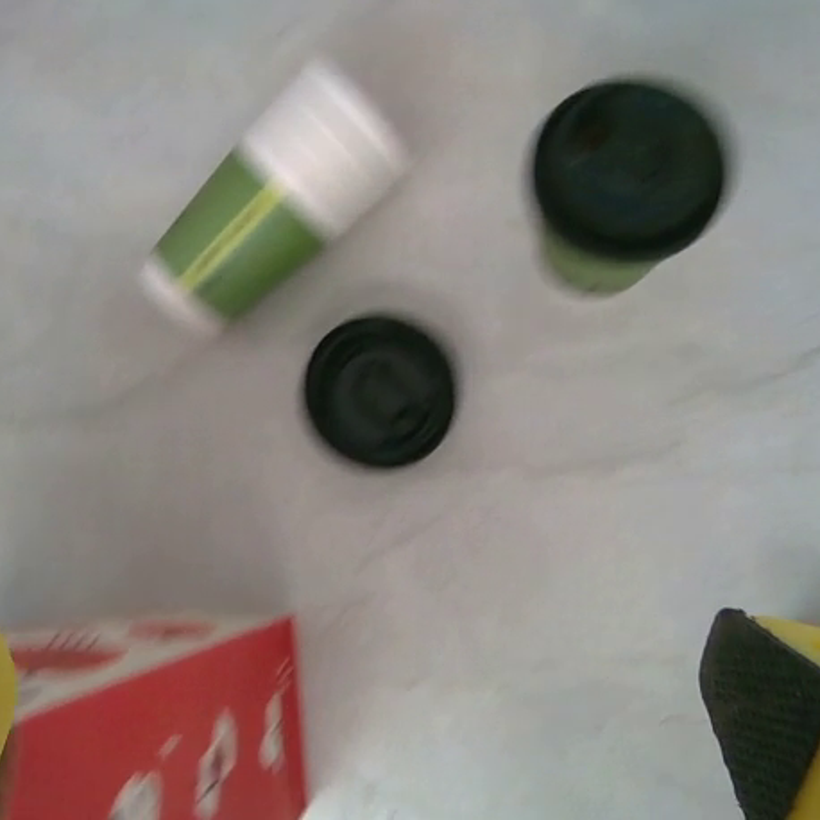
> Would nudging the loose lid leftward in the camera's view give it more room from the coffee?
yes
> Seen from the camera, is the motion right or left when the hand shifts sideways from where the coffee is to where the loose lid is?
left
